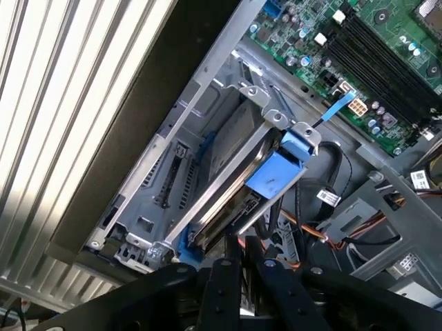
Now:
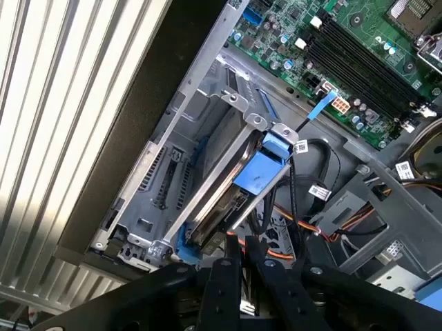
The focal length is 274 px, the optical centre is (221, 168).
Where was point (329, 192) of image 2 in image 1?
[338, 197]
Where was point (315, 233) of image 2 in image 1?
[322, 240]
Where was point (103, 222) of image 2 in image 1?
[101, 219]
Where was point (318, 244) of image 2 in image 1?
[324, 251]
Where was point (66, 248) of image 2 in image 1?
[59, 246]
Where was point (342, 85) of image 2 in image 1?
[361, 86]
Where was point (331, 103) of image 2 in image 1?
[347, 105]
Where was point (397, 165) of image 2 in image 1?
[412, 174]
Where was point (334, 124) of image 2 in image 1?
[348, 127]
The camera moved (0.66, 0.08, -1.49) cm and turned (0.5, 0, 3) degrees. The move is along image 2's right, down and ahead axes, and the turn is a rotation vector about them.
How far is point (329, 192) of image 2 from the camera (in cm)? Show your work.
Same point in image 1: (338, 197)
Lens distortion: small
Corrected for the turn = (338, 197) rotated by (-0.5, 0, -3) degrees = (340, 193)
Disparity in x = 340 - 329 = 11 px
Pixels from centre = 340 - 221 = 119 px
Depth = (focal length * move right - pixels from centre * move ahead) / disparity = (274 * 0.66 - 119 * (-1.49)) / 11 = (180.84 - (-177.31)) / 11 = 358.15 / 11 = 32.6 cm
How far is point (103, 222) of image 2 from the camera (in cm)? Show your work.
Same point in image 1: (101, 219)
Lens distortion: small
Corrected for the turn = (101, 219) rotated by (-0.5, 0, -3) degrees = (104, 228)
Disparity in y = 228 - 222 = 6 px, too small to triangulate
Depth: about 17.6 cm
